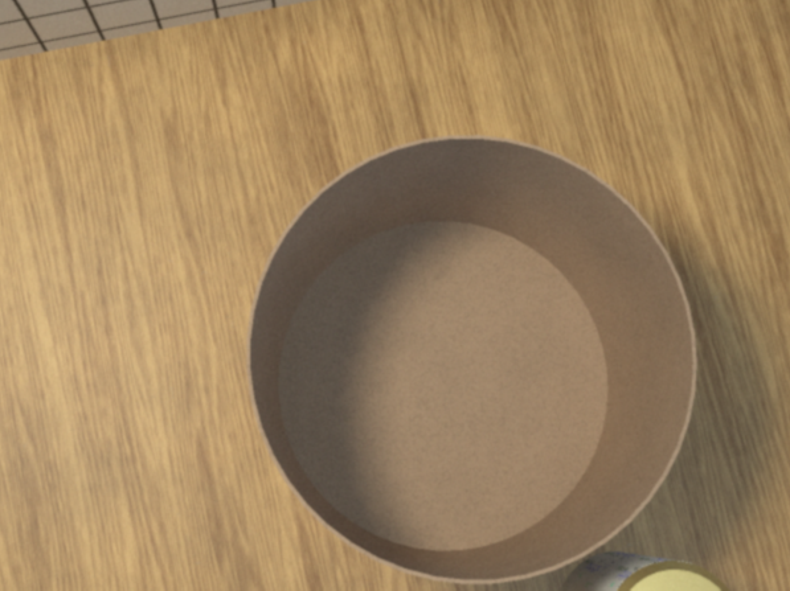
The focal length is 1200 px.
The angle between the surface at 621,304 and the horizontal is 86°.
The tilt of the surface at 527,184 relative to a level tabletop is 88°.
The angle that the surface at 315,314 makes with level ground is 0°.
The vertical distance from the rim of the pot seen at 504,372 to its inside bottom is 5.4 inches.
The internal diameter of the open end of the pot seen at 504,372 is 8.1 inches.
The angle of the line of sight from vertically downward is 10°.
